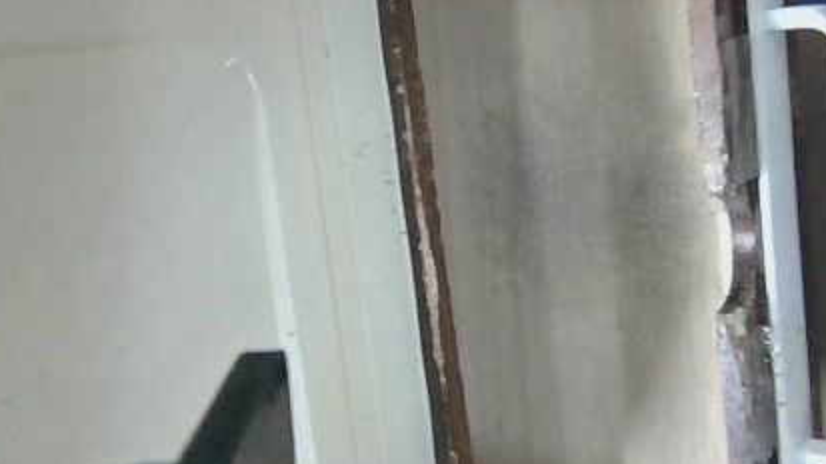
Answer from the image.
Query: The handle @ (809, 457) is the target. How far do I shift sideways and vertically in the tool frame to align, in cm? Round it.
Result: Go 9 centimeters right and 11 centimeters down.
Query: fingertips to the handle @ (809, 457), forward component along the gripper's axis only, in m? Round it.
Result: Around 0.15 meters forward.
